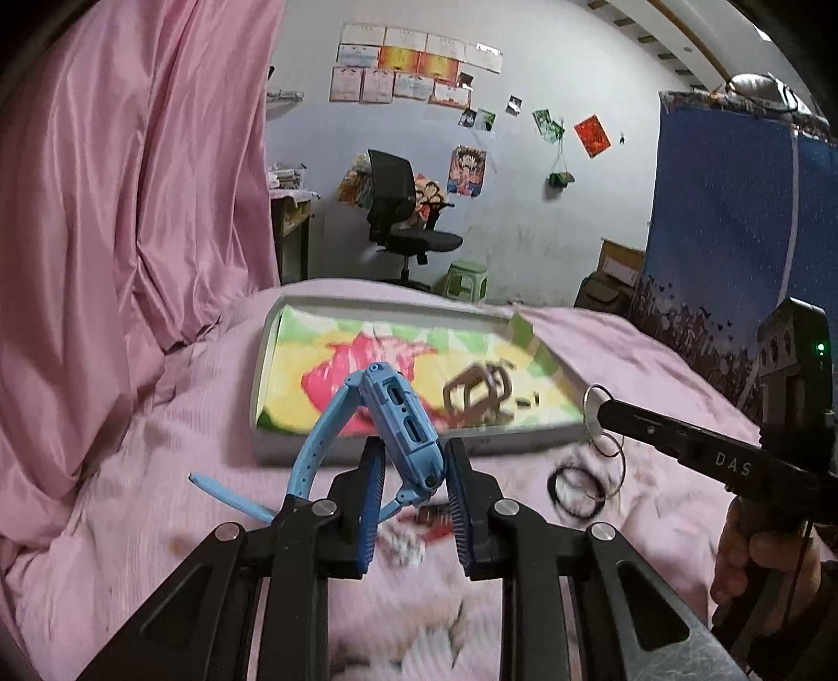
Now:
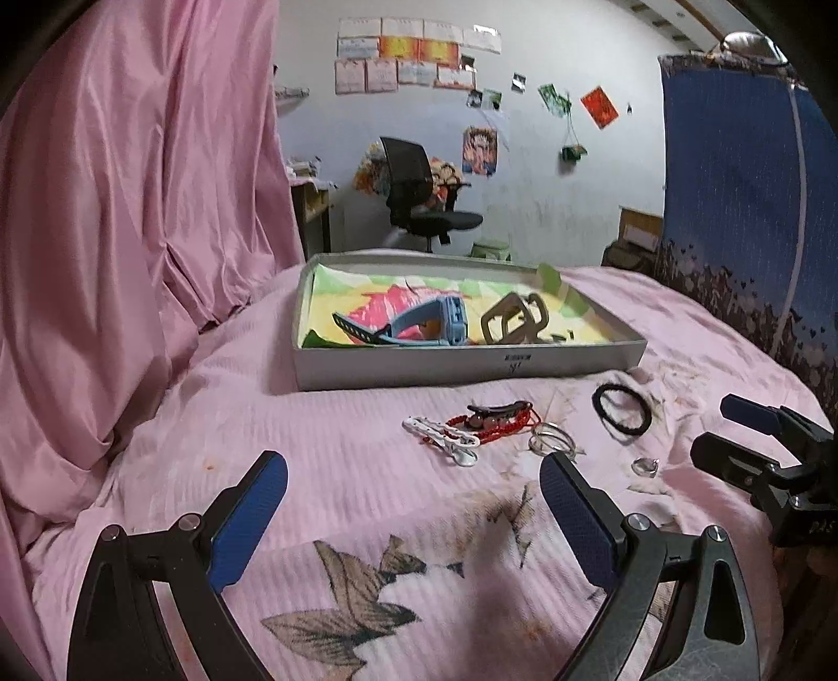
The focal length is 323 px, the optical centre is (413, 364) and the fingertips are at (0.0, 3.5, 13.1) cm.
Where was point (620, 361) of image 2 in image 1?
[583, 433]
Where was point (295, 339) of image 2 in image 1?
[251, 413]
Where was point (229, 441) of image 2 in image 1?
[192, 521]
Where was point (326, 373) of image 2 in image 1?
[282, 452]
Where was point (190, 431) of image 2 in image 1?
[156, 498]
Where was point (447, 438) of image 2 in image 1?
[395, 540]
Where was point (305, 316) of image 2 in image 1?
[266, 374]
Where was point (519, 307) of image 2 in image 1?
[483, 379]
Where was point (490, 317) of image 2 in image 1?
[453, 387]
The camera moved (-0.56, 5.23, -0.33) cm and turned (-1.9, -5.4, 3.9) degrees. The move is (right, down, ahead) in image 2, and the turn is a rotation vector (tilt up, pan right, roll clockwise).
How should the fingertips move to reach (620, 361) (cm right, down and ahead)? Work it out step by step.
Match in image 1: (583, 433)
Lens distortion: too large to triangulate
Depth by eye ≈ 27.4 cm
Right of the camera ≈ 20.6 cm
Down from the camera ≈ -0.3 cm
From the fingertips = (right, down, depth) − fingertips = (20.6, -0.3, 27.4) − (0.0, 3.5, 13.1) = (20.6, -3.8, 14.3) cm
If I closed now, would that point be between the fingertips? no
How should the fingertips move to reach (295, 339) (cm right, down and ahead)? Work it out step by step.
Match in image 1: (251, 413)
Lens distortion: too large to triangulate
Depth by eye ≈ 21.7 cm
Right of the camera ≈ -8.3 cm
Down from the camera ≈ -1.8 cm
From the fingertips = (right, down, depth) − fingertips = (-8.3, -1.8, 21.7) − (0.0, 3.5, 13.1) = (-8.3, -5.3, 8.6) cm
If I closed now, would that point be between the fingertips? no
